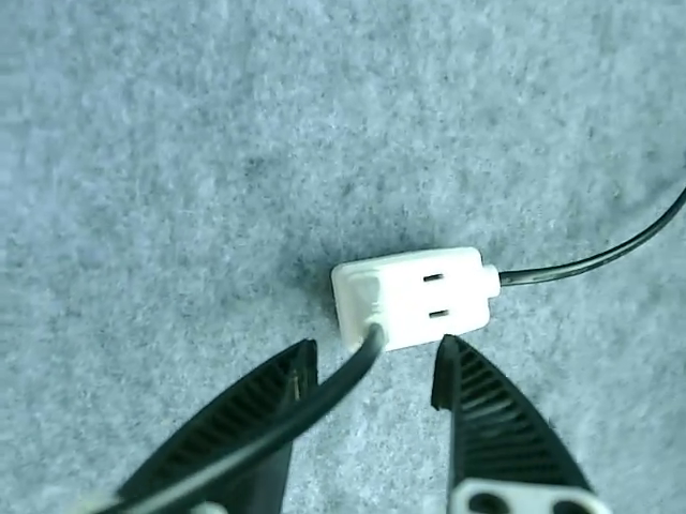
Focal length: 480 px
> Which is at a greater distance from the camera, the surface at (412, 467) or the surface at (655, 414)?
My answer is the surface at (655, 414).
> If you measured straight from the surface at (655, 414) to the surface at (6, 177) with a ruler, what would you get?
266 millimeters or so.
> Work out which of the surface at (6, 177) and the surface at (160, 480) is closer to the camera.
Looks like the surface at (160, 480).
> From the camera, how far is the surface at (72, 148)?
Depth: 140 millimeters.
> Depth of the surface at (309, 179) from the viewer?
Roughly 160 millimeters from the viewpoint.
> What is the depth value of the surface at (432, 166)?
Approximately 171 millimeters.
